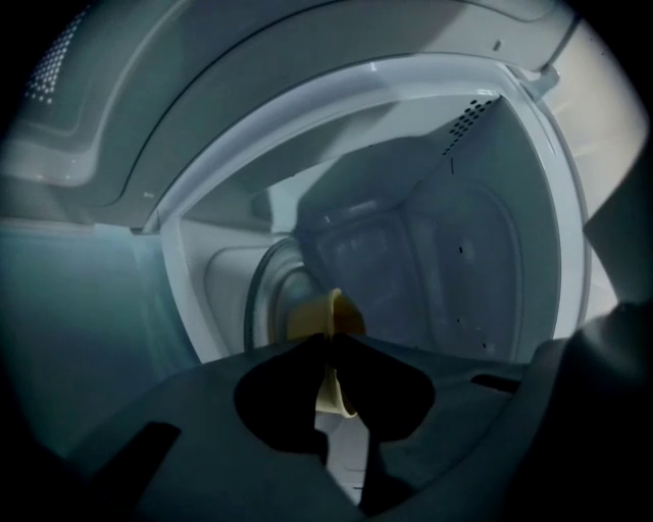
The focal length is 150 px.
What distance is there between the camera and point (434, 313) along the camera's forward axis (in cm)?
23.5

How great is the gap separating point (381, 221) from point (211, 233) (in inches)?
10.59

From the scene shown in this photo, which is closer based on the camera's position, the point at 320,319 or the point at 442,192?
the point at 320,319

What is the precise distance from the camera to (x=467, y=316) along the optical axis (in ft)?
0.517

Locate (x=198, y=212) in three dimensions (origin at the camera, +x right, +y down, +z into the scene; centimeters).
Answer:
(-7.7, -2.9, 7.5)

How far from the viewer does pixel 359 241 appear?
29.6 cm

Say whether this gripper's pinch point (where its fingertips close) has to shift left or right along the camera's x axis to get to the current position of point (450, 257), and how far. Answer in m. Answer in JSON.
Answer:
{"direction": "right", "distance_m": 0.156}

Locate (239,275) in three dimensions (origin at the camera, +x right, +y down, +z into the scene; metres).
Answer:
(-0.069, 0.011, 0.111)

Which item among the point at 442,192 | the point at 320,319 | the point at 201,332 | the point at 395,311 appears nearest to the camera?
the point at 201,332

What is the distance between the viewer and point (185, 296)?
0.071 metres

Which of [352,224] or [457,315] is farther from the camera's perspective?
[352,224]

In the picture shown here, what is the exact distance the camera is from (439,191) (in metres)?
0.158

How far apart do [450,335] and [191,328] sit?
12.44 inches

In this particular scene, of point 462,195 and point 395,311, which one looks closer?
point 462,195

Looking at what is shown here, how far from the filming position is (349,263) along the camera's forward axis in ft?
0.995

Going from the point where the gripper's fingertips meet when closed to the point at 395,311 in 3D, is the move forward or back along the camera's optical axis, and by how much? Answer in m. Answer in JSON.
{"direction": "forward", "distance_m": 0.176}

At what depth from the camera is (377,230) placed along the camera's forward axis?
28.6cm

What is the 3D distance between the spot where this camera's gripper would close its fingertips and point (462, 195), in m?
0.184

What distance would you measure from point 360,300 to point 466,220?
227mm

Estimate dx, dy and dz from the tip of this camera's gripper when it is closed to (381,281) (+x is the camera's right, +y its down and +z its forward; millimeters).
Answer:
(97, -14, 181)

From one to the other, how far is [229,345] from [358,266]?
0.254 m

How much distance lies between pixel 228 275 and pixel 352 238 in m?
0.238

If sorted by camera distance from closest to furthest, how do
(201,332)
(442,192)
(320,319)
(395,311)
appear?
(201,332), (320,319), (442,192), (395,311)

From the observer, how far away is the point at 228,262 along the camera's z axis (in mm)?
103

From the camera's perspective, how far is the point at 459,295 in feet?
0.554

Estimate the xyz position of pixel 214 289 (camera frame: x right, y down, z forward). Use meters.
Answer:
(-0.074, 0.018, 0.089)
